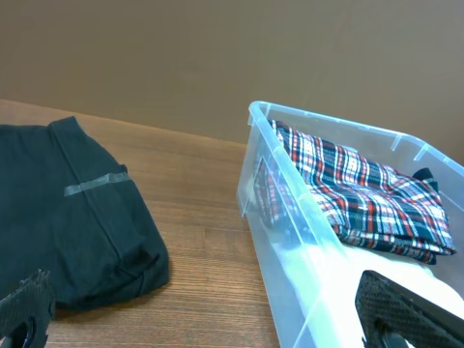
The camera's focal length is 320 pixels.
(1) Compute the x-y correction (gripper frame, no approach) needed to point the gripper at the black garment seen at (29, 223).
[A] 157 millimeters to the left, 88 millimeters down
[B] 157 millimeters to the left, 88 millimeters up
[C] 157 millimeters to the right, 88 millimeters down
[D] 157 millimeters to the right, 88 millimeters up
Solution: [A] 157 millimeters to the left, 88 millimeters down
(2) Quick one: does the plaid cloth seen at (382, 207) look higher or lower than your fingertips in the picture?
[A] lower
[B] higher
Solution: [B] higher
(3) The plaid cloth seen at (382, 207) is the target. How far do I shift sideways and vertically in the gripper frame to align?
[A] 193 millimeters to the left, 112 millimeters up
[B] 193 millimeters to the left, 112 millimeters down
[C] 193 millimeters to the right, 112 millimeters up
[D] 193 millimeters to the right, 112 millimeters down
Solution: [D] 193 millimeters to the right, 112 millimeters down
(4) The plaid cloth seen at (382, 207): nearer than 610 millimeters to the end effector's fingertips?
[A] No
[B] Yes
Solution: [B] Yes
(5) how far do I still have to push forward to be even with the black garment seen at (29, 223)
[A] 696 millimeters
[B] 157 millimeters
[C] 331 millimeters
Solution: [B] 157 millimeters
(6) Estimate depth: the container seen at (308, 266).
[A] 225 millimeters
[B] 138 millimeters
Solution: [A] 225 millimeters
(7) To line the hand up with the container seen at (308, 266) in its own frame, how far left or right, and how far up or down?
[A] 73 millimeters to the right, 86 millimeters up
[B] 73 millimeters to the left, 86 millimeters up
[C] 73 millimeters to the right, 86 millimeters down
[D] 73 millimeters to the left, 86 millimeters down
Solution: [C] 73 millimeters to the right, 86 millimeters down
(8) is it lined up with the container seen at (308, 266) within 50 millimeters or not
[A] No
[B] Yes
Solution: [A] No
